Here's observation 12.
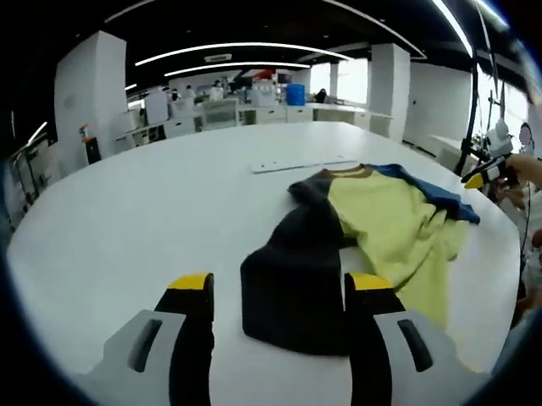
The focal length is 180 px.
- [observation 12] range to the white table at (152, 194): 12.8 inches
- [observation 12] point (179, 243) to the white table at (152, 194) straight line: 7.4 inches
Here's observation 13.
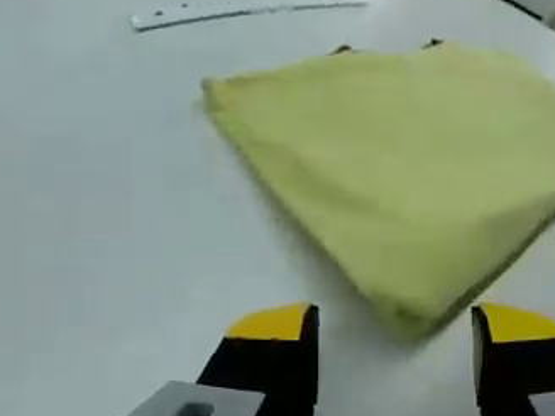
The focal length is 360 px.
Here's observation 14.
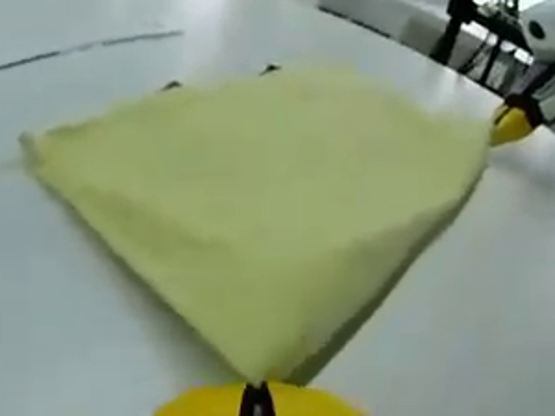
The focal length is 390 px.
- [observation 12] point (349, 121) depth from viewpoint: 105.3 inches
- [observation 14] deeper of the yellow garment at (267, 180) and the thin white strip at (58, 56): the thin white strip
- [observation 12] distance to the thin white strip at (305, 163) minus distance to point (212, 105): -55.6 inches
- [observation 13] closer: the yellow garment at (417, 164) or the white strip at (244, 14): the yellow garment
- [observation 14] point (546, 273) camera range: 9.3 inches
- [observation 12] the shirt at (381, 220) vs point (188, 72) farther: point (188, 72)
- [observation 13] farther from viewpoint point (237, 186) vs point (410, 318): point (237, 186)
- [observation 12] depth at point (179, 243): 8.6 inches
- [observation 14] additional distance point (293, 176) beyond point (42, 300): 3.9 inches
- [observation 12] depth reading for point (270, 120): 85.9 inches
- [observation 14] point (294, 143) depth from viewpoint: 10.6 inches
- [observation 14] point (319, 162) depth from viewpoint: 10.1 inches
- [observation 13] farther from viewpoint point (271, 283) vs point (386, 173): point (386, 173)
